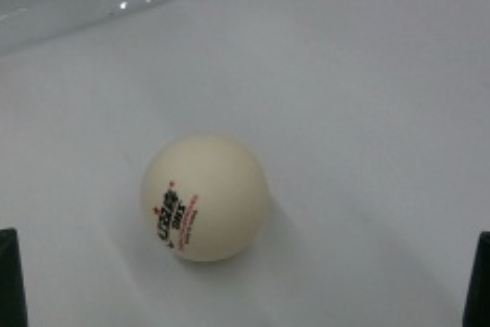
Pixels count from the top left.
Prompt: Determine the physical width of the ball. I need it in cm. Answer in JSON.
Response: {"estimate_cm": 3.8}

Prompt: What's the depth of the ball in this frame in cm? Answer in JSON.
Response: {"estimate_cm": 12.7}

